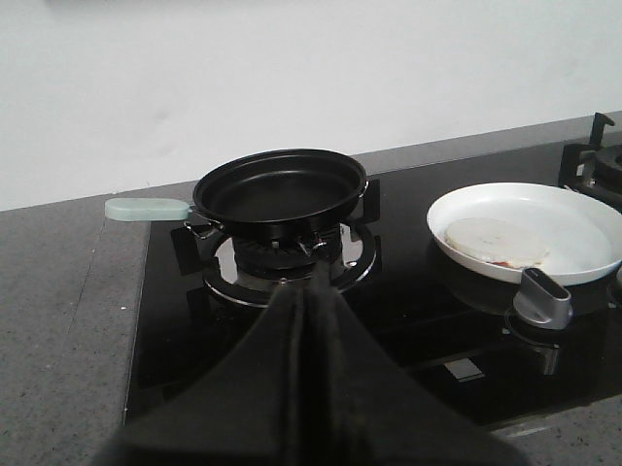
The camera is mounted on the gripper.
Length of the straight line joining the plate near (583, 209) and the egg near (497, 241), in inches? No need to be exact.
My estimate is 5 inches.
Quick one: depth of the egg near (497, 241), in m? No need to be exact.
About 0.45 meters from the camera.
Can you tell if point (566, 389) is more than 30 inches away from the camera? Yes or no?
No.
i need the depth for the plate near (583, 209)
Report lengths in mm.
508 millimeters or so.
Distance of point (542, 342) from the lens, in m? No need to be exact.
Estimated at 0.36 meters.
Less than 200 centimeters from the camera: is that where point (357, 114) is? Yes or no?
Yes.
